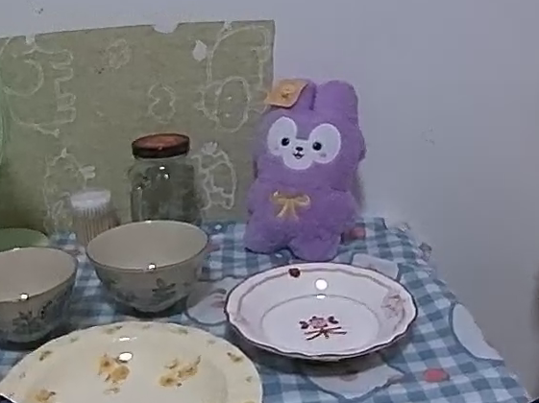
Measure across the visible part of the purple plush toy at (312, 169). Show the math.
True size ≈ 12.4 cm
Edges: (254, 163), (356, 174)
Apparent size = √((356 − 254)² + (174 − 163)²) = 103 px
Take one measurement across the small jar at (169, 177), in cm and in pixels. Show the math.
True size ≈ 8.4 cm
Edges: (128, 177), (196, 177)
Apparent size = 196 − 128 = 68 px
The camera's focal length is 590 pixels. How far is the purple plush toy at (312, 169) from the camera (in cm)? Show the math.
Depth = focal length × true size ÷ apparent size = 590 × 12.4 ÷ 103 = 71.0 cm
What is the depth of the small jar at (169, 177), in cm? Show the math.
Depth = focal length × true size ÷ apparent size = 590 × 8.4 ÷ 68 = 72.9 cm
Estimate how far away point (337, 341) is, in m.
0.543
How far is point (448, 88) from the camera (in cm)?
78.4
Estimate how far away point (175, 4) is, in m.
0.713
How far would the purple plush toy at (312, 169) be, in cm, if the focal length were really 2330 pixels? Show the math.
Depth = focal length × true size ÷ apparent size = 2330 × 12.4 ÷ 103 = 280.5 cm
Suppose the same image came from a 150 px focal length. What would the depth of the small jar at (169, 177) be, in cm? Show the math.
Depth = focal length × true size ÷ apparent size = 150 × 8.4 ÷ 68 = 18.5 cm
